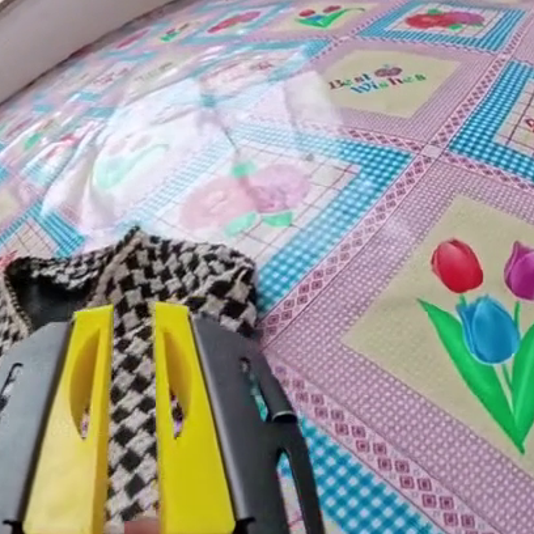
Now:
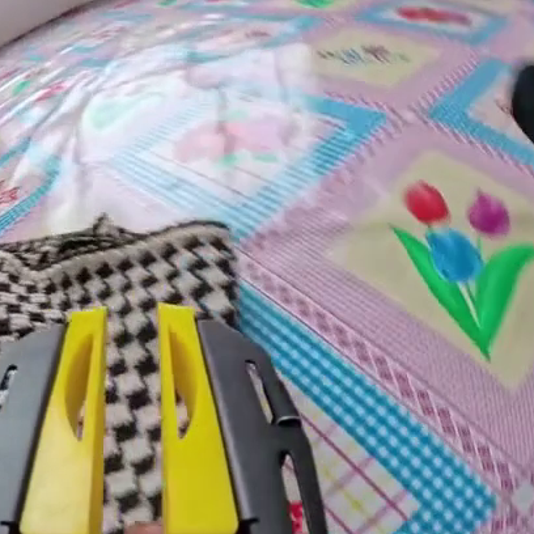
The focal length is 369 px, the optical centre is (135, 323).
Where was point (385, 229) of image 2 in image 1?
[412, 305]
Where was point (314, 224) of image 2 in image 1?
[332, 301]
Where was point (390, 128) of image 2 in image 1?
[411, 170]
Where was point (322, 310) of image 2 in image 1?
[339, 408]
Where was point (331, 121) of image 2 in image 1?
[347, 167]
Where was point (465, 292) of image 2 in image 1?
[500, 375]
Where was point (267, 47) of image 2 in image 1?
[274, 80]
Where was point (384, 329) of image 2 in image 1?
[407, 427]
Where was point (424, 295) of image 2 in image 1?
[453, 382]
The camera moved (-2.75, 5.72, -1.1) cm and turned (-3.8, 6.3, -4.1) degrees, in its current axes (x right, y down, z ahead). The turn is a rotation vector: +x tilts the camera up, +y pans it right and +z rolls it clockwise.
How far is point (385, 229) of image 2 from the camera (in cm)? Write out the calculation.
In image 1: (412, 305)
Lens distortion: too large to triangulate
Depth ≈ 24.9 cm
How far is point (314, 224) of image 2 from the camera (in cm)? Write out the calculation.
In image 1: (332, 301)
Lens distortion: too large to triangulate
Depth ≈ 27.8 cm
